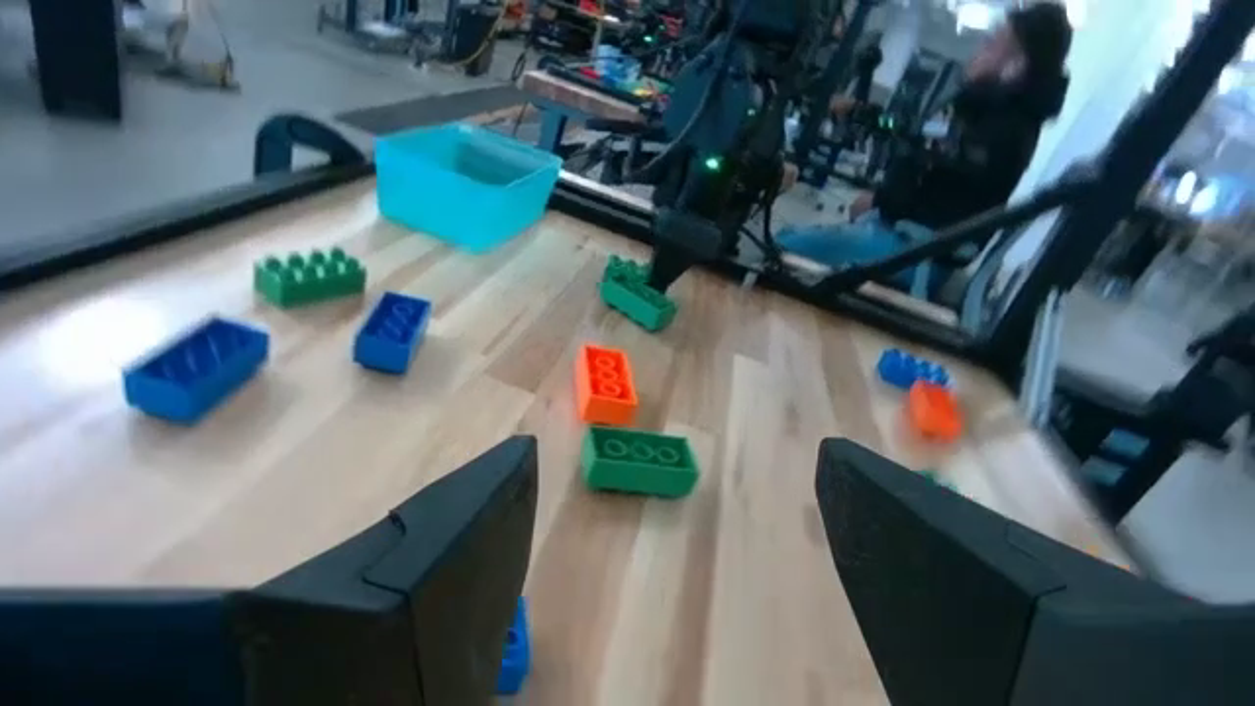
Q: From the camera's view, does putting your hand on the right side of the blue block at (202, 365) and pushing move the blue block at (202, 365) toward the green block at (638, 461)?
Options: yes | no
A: no
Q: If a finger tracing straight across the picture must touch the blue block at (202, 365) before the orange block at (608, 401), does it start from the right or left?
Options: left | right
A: left
